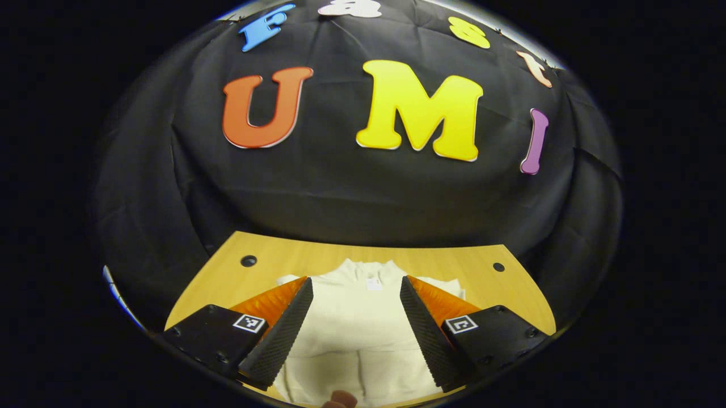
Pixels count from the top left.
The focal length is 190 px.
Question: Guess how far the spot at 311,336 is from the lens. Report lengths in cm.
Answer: 25.4 cm

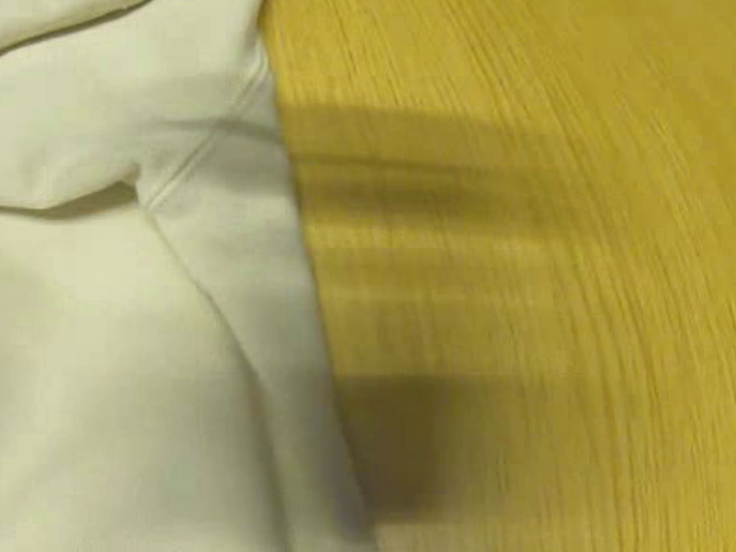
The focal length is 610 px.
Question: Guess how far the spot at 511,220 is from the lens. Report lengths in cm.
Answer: 17.5 cm

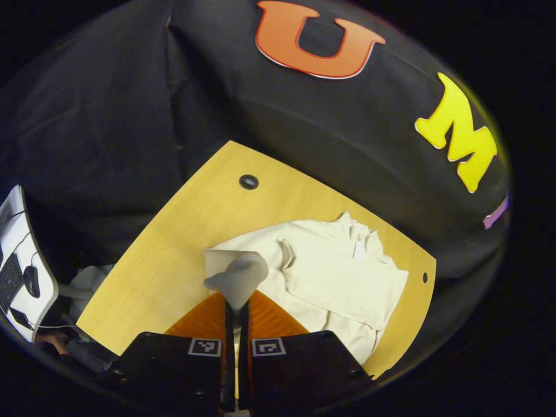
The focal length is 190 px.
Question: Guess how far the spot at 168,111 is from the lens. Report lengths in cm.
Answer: 46.9 cm

